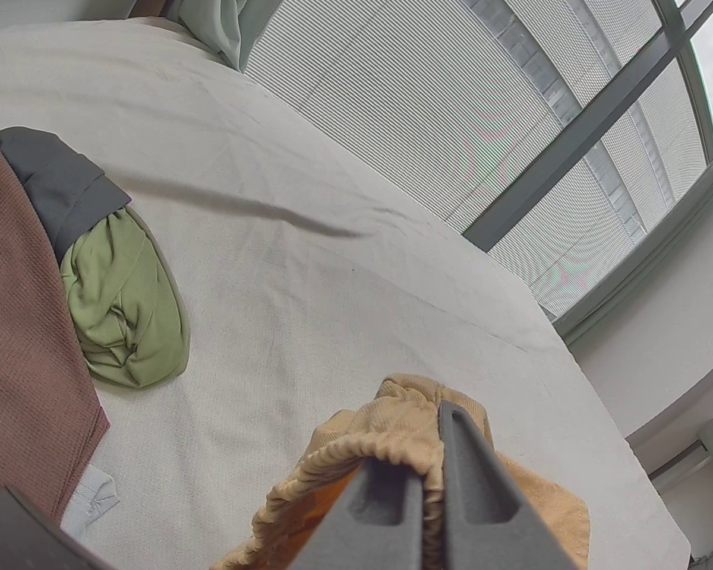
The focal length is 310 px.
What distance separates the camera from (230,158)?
485 mm

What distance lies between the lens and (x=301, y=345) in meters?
0.34

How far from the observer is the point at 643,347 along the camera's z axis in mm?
1355

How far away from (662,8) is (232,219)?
81.16 inches

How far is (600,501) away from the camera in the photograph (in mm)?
417

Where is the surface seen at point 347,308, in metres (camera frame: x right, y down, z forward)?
(-0.012, 0.033, 0.433)

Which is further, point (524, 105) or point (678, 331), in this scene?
point (678, 331)

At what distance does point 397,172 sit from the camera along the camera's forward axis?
1.22 m

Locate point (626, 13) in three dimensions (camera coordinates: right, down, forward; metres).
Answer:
(1.188, -1.250, 0.716)

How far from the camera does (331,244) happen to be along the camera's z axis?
20.56 inches

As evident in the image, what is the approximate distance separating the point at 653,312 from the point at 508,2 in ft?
6.26

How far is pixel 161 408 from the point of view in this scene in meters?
0.21

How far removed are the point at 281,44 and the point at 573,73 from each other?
4.046ft

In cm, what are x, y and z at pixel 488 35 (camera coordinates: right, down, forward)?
(46.2, -94.2, 85.7)

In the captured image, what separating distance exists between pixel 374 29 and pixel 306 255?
91.8cm

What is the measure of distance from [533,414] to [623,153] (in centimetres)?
148.1

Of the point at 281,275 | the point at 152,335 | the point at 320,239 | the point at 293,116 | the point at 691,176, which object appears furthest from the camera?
the point at 691,176

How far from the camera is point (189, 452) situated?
0.665ft

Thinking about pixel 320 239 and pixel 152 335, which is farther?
pixel 320 239

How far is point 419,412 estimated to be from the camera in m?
0.09

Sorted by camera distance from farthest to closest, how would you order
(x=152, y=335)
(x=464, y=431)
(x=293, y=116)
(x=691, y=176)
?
(x=691, y=176)
(x=293, y=116)
(x=152, y=335)
(x=464, y=431)

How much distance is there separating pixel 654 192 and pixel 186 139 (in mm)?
2219
